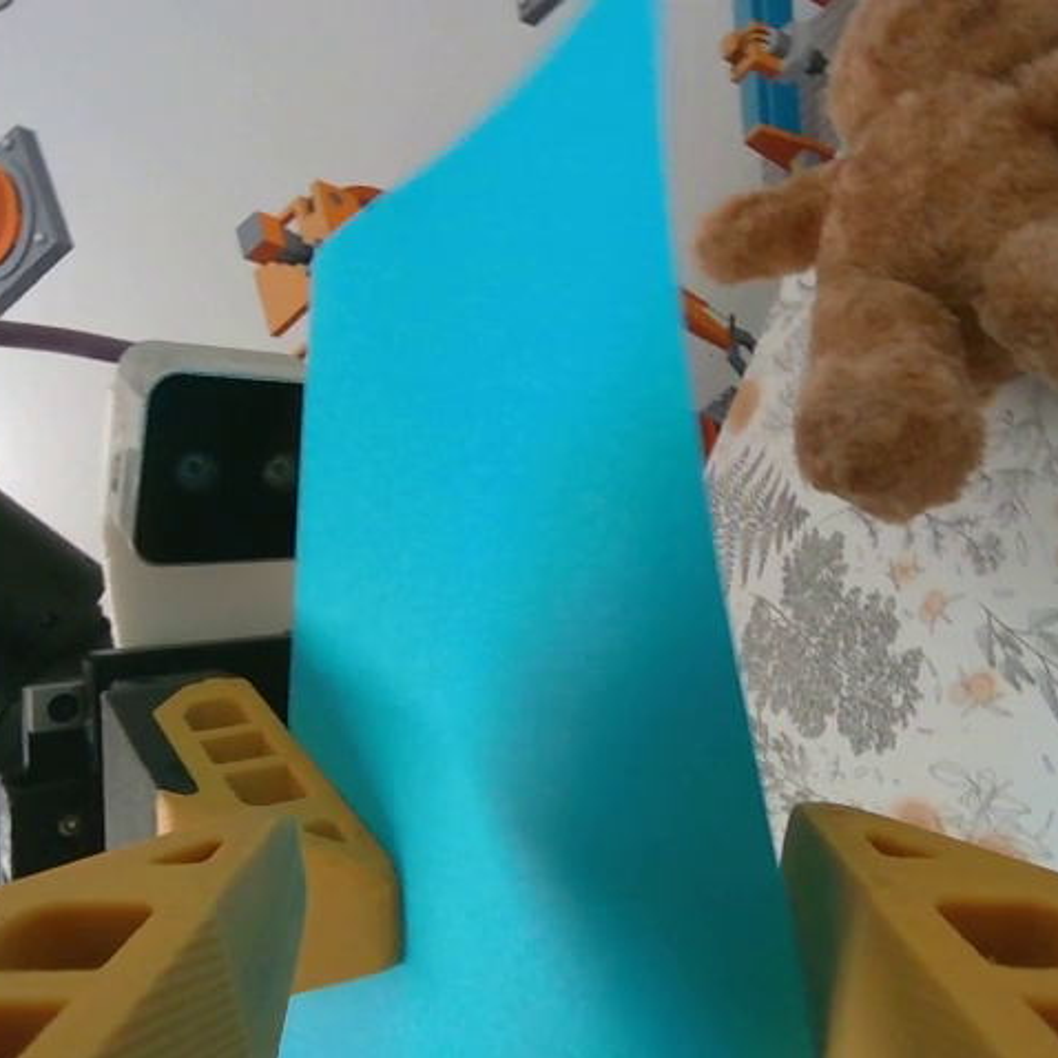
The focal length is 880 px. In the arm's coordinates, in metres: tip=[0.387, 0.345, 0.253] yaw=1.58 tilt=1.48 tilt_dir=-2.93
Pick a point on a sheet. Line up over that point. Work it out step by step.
Sheet: at (514, 665)
Spot straight below the gripper: (629, 868)
Gap right in the image ~ 0.000 m
Gap up in the image ~ 0.025 m
Image right, in the arm's axes = (cos(yaw), sin(yaw)) = (cos(1.58), sin(1.58)) = (-0.009, 1.000)
Image up, in the arm's axes = (-sin(yaw), cos(yaw)) = (-1.000, -0.009)
Move = gap right * image right + gap up * image up = 0.000 * (-0.009, 1.000) + 0.025 * (-1.000, -0.009) = (-0.025, 0.000) m
Target = tip + move = (0.387, 0.345) + (-0.025, 0.000) = (0.362, 0.345) m
Length of the move = sqrt((-0.025)**2 + 0.000**2) = 0.025 m
Already lined up (within 0.02 m)? 0.025 >= 0.02, so no
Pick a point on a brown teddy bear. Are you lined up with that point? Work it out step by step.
Brown teddy bear: at (979, 222)
Spot straight below the gripper: (629, 868)
Gap right in the image ~ 0.039 m
Gap up in the image ~ 0.275 m
Image right, in the arm's axes = (cos(yaw), sin(yaw)) = (cos(1.58), sin(1.58)) = (-0.009, 1.000)
Image up, in the arm's axes = (-sin(yaw), cos(yaw)) = (-1.000, -0.009)
Move = gap right * image right + gap up * image up = 0.039 * (-0.009, 1.000) + 0.275 * (-1.000, -0.009) = (-0.275, 0.037) m
Target = tip + move = (0.387, 0.345) + (-0.275, 0.037) = (0.112, 0.382) m
Length of the move = sqrt((-0.275)**2 + 0.037**2) = 0.277 m
Lined up (within 0.02 m)? 0.277 >= 0.02, so no
